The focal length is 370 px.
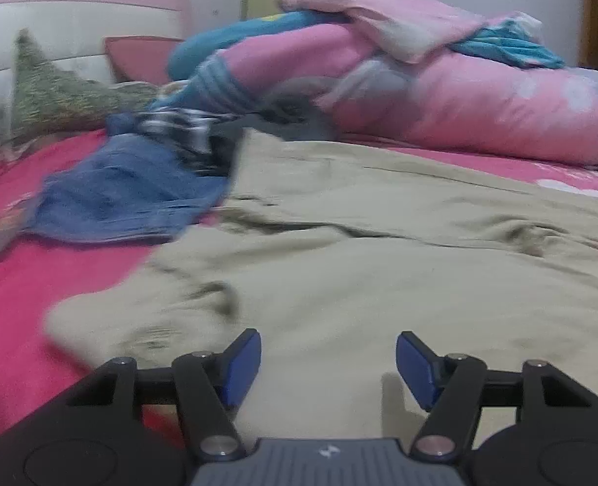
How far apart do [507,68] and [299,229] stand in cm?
69.2

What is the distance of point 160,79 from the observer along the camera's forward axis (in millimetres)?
1121

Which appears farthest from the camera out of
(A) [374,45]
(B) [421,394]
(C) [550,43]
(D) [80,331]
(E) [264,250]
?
(C) [550,43]

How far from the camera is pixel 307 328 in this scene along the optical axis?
0.176 metres

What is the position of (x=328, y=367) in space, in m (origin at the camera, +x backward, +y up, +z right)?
(-0.153, -0.054, 0.013)

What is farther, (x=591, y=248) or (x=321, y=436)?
(x=591, y=248)

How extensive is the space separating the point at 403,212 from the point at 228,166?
0.739ft

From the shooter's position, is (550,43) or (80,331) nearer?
(80,331)

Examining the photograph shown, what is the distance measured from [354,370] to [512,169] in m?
0.618

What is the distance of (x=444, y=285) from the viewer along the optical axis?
0.765 feet

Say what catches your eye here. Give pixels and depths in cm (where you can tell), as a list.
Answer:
- pink bed sheet [6,310]
- headboard [35,28]
- checked garment [178,128]: 43.5 cm

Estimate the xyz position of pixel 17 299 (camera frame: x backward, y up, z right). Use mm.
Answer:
(-210, -39, -210)

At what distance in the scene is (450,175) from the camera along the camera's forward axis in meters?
0.477

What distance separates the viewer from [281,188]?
1.309 ft

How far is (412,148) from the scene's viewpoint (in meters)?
0.695

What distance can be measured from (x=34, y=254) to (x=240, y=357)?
27.6 centimetres

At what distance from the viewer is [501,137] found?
2.126ft

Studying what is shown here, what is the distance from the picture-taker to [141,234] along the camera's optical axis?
287 millimetres
